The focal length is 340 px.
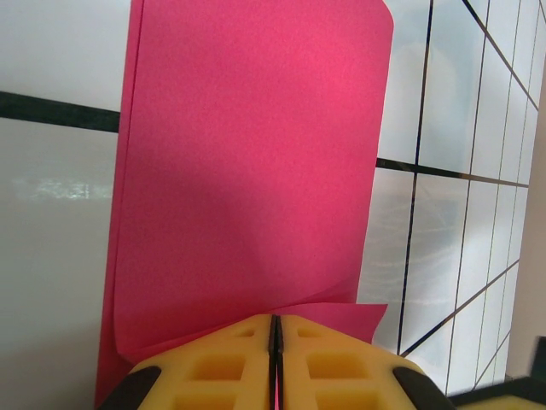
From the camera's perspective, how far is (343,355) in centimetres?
7.1

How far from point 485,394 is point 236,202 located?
3.92 inches

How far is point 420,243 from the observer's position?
0.182 metres

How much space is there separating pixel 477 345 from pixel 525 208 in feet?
0.772

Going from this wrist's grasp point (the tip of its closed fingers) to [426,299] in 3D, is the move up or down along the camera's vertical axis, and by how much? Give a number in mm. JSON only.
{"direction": "down", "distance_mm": 21}

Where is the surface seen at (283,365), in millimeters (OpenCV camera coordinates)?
(2, 31, 66)

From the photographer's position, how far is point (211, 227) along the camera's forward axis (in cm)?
8.1

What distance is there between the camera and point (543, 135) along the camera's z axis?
0.473 m

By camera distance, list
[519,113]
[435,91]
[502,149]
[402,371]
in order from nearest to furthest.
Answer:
[402,371], [435,91], [502,149], [519,113]

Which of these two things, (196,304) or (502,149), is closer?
(196,304)

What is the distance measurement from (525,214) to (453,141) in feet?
1.303

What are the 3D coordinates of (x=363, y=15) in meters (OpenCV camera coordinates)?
(0.033, -0.068, 0.119)

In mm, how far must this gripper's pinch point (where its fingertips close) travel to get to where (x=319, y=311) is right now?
27

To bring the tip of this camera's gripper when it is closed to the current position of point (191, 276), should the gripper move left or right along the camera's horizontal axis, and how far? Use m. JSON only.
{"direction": "left", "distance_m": 0.020}

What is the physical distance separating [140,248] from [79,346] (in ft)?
0.068

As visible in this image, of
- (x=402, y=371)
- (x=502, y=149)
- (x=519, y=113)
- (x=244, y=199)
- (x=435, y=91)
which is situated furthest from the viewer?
(x=519, y=113)

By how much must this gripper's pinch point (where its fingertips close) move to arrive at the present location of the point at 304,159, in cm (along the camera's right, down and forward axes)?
(0.9, -4.9, 1.0)

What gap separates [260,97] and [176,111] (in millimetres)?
26

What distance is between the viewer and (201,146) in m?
0.078

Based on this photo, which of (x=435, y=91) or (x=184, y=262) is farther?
(x=435, y=91)

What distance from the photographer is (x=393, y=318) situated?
16.8 centimetres

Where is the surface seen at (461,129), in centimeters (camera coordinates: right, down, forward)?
(12.1, -5.0, 21.4)

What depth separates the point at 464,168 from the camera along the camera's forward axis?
0.227 m

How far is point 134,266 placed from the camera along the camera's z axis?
69 millimetres

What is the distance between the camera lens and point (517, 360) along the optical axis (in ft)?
1.723

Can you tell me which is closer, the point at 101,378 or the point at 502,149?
the point at 101,378

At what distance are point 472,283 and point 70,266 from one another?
0.984ft
